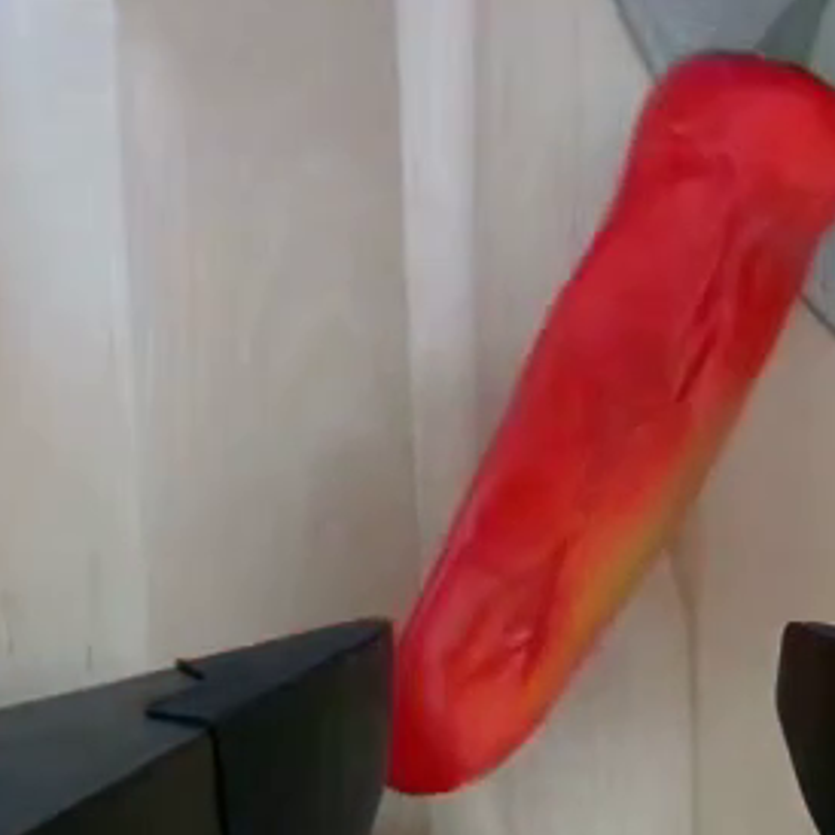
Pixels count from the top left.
### Report the longest visible dimension of the red pepper near (617, 412).
Approximately 113 millimeters.

### Tell me how wide the red pepper near (617, 412) is.
About 30 millimeters across.

